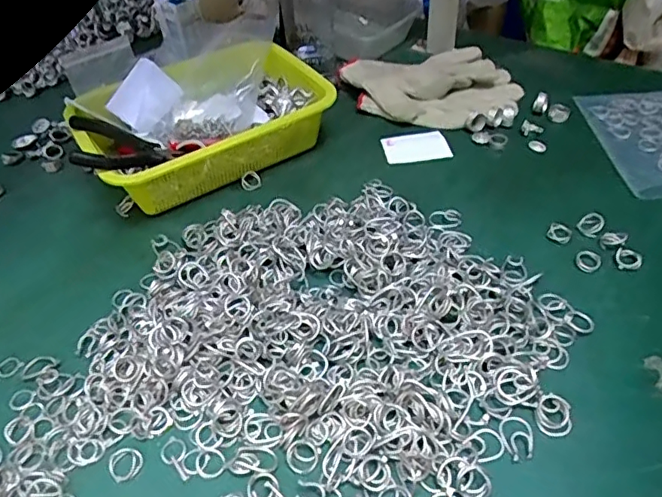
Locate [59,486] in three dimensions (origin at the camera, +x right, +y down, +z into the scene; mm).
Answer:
(-188, 165, 390)

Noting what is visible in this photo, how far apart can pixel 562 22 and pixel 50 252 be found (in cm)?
163.4

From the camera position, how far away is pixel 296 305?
0.477m

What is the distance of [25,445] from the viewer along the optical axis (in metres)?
0.418

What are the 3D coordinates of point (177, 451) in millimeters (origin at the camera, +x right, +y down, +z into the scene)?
(-112, 148, 410)

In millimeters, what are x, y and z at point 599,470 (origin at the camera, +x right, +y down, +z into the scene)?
(183, 150, 382)

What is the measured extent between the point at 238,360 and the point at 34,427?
16.0 cm

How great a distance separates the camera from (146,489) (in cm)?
39.3

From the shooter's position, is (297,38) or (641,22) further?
(641,22)

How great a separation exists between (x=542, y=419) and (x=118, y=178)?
1.410ft

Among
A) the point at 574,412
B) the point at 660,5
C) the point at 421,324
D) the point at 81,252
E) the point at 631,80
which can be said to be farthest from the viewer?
the point at 660,5

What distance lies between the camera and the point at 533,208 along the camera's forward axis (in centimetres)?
59.2

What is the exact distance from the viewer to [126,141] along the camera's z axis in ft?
2.044

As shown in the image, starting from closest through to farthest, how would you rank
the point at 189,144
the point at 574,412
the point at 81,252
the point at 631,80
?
the point at 574,412, the point at 81,252, the point at 189,144, the point at 631,80

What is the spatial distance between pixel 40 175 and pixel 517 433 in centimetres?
58.7

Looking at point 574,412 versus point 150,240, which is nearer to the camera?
point 574,412

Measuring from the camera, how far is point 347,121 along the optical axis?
0.722 m

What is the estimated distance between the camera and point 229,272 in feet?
1.689

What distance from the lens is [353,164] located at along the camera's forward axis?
0.660 meters

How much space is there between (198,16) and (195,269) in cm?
41.2

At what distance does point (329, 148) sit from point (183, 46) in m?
0.264

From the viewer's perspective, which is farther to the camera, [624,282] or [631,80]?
[631,80]

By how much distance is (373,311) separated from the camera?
0.488 metres
